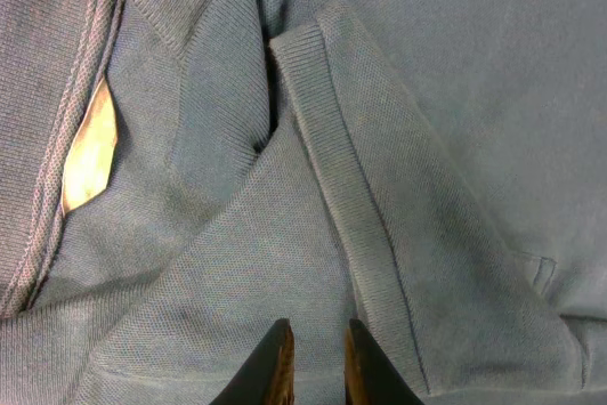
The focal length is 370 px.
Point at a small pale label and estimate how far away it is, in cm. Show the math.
Position in the image: (87, 169)
Endpoints: (78, 205), (107, 87)
Size in pixels = √((107 - 78)² + (205 - 87)²) = 122 px
True size ≈ 4.6 cm
Depth = focal length · true size / size in pixels = 370 · 4.6 / 122 = 14.0 cm
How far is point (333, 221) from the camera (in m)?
0.15
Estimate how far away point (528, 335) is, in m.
0.18
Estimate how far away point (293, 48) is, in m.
0.14
